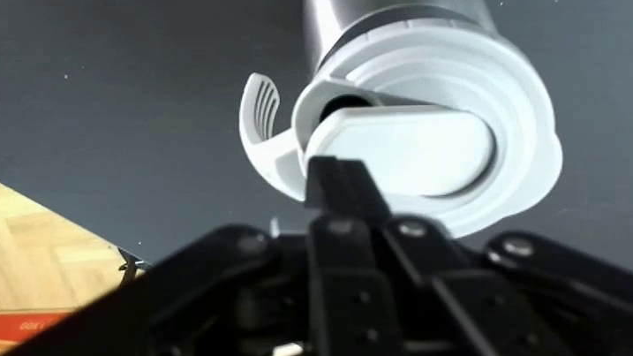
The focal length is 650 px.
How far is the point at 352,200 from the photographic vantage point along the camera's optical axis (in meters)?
0.146

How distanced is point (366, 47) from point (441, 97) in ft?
0.100

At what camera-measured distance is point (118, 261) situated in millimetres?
1548

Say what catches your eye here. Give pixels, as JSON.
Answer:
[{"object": "open box", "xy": [0, 337]}]

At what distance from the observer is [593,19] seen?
0.461 meters

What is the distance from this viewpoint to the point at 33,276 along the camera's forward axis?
1587 mm

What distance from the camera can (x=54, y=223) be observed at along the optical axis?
1.491 metres

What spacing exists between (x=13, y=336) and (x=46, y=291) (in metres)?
0.131

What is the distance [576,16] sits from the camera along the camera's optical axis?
460mm

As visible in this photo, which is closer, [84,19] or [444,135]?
[444,135]

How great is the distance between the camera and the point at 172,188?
1.776 ft

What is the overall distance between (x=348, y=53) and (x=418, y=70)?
2.4cm

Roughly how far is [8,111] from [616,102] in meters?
0.464

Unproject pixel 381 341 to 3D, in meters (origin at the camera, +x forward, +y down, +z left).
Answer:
(0.092, 0.022, -0.008)

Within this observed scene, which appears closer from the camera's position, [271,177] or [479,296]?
[479,296]

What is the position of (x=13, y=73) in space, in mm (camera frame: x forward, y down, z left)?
(483, -82, 240)

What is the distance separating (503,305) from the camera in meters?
0.104
